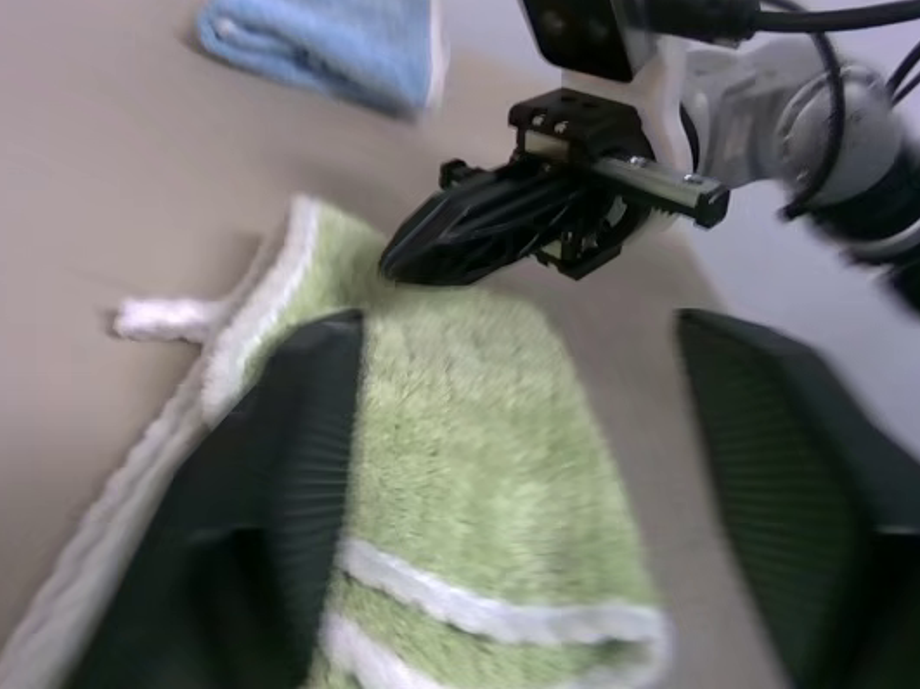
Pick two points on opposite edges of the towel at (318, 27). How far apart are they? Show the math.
Physical span ≈ 14.6 cm
Edges: (205, 5), (447, 54)
Span in pixels = sqrt((447 - 205)^2 + (54 - 5)^2) = 247 px
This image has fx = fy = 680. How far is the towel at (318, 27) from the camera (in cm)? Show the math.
Distance = focal length * physical span / span in pixels = 680 * 14.6 / 247 = 40.2 cm
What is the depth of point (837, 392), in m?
0.075
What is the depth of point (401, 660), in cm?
14.4
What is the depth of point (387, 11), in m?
0.414
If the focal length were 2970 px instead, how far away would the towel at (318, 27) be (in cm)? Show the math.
Distance = focal length * physical span / span in pixels = 2970 * 14.6 / 247 = 175.6 cm
